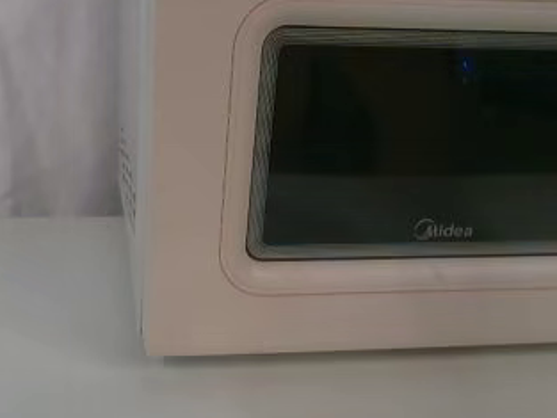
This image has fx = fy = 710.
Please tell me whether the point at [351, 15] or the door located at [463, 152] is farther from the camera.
The door located at [463, 152]
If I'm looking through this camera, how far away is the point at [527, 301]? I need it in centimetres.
Approximately 44.4 centimetres
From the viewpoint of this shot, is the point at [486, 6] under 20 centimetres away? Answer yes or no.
No
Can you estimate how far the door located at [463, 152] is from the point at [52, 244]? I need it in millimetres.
Approximately 324 millimetres
